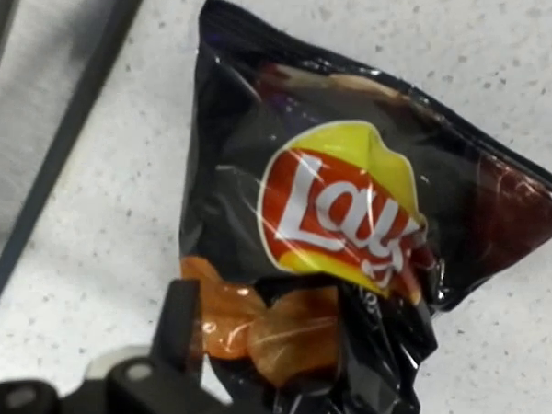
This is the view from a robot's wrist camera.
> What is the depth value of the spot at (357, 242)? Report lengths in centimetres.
Its depth is about 18.4 cm.
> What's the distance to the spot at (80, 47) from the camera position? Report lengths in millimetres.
Roughly 202 mm from the viewpoint.
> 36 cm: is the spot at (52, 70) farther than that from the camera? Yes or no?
No.
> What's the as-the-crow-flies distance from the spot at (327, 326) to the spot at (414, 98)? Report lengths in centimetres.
It comes to 7.1 cm.
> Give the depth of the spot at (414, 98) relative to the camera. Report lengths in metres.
Its depth is about 0.199 m.
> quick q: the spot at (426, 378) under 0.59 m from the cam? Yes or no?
Yes.
